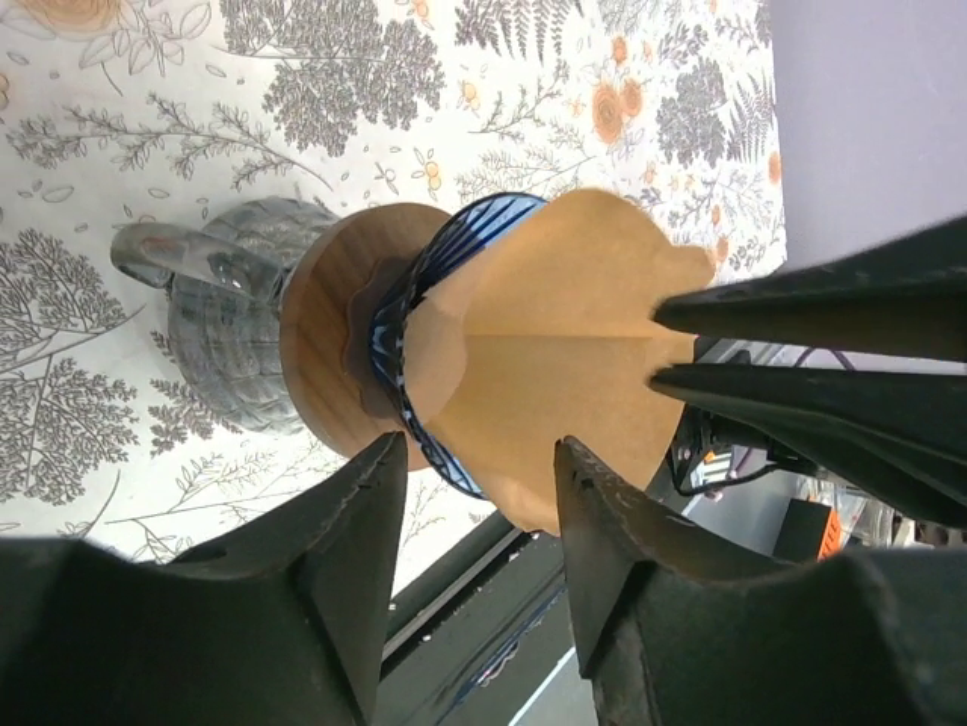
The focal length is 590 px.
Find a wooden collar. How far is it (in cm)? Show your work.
Location: (325, 324)
Endpoints: (325, 443), (375, 208)
Span in pixels = √((375 − 325)² + (443 − 208)²) = 240 px
Real span ≈ 8.2 cm
Distance from the camera = focal length × real span ÷ span in pixels = 590 × 8.2 ÷ 240 = 20.2 cm
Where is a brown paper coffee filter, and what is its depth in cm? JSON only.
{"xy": [559, 380], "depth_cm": 18.2}
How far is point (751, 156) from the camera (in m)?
0.676
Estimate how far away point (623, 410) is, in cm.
18.6
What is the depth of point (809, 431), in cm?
13.5
